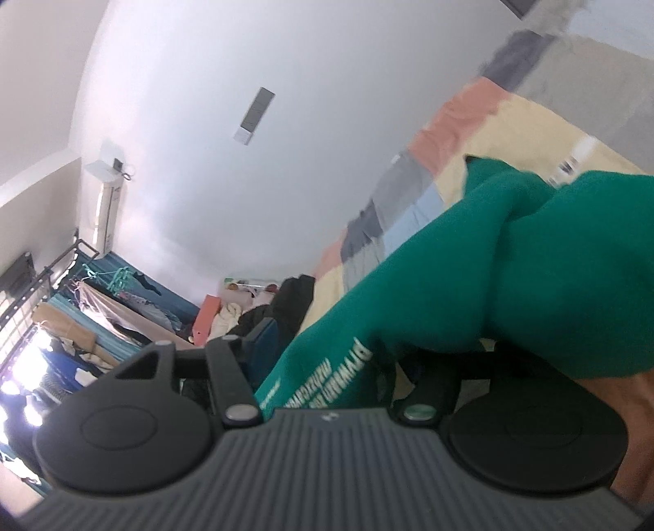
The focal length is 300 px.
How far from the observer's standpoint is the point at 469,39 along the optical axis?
43.61 inches

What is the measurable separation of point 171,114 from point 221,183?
537 mm

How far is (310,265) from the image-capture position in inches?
79.82

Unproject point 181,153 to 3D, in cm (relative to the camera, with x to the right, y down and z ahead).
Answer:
(-92.5, -63.5, 161.6)

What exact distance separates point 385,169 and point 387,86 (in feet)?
1.469

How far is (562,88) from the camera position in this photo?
0.268 meters

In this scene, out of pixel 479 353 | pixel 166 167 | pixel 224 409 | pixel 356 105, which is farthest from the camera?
pixel 166 167

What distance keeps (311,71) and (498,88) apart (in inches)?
45.73

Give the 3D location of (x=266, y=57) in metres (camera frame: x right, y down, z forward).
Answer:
(-0.340, -1.009, 1.272)

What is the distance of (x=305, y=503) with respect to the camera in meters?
0.036

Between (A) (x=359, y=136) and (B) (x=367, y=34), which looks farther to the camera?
(A) (x=359, y=136)

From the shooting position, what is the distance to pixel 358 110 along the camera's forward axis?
4.626ft

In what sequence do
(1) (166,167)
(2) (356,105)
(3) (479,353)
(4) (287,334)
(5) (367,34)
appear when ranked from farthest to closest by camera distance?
(1) (166,167), (2) (356,105), (5) (367,34), (4) (287,334), (3) (479,353)

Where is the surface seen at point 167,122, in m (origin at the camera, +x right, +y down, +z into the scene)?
(-0.993, -0.810, 1.497)

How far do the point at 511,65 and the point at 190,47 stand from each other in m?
1.592

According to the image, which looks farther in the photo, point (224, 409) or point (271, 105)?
point (271, 105)

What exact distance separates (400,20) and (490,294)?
5.119 feet

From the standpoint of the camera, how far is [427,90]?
1304 mm

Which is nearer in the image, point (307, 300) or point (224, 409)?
point (224, 409)

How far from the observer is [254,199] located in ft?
5.788

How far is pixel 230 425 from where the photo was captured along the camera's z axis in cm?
5.4

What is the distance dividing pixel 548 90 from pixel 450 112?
234 mm

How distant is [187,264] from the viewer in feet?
7.042
